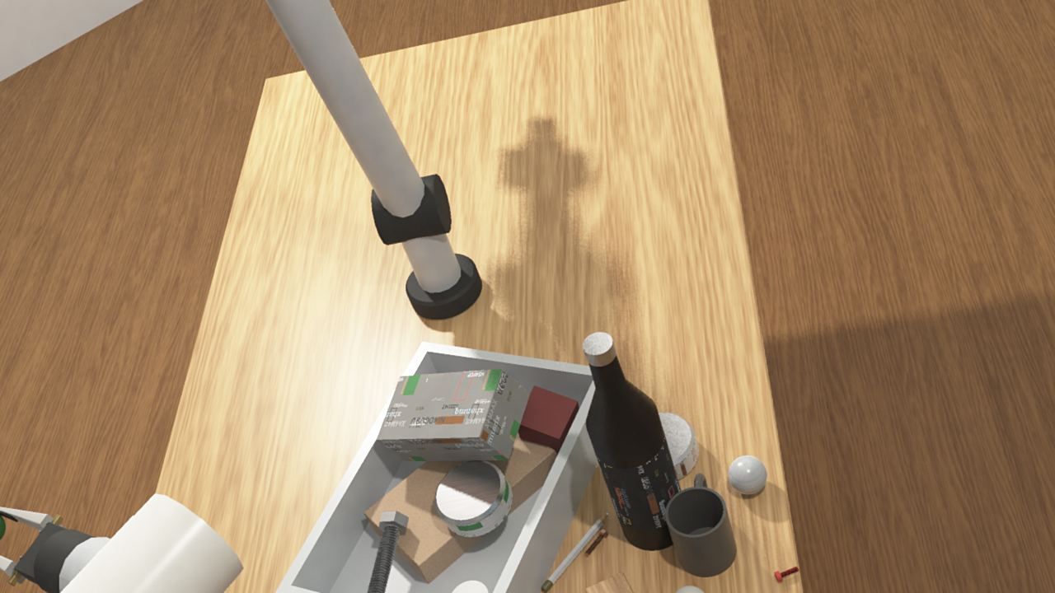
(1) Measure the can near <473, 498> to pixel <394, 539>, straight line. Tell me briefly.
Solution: Somewhere around 10 cm.
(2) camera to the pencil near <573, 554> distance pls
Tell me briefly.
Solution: About 147 cm from the camera.
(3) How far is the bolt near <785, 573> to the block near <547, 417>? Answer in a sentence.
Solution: I'd say 32 cm.
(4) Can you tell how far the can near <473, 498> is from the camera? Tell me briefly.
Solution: 147 cm.
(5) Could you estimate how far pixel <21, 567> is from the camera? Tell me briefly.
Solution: 145 cm from the camera.
